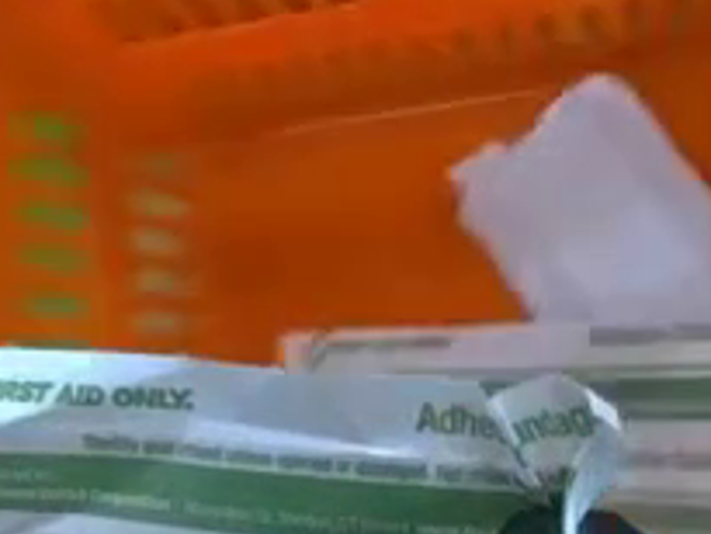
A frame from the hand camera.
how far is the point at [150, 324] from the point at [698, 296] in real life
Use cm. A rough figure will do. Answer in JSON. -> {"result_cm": 9}
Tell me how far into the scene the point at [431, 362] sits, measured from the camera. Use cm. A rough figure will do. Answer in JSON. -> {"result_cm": 19}
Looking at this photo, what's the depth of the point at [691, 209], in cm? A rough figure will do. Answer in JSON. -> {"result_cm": 18}
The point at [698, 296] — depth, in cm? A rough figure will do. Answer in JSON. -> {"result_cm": 17}
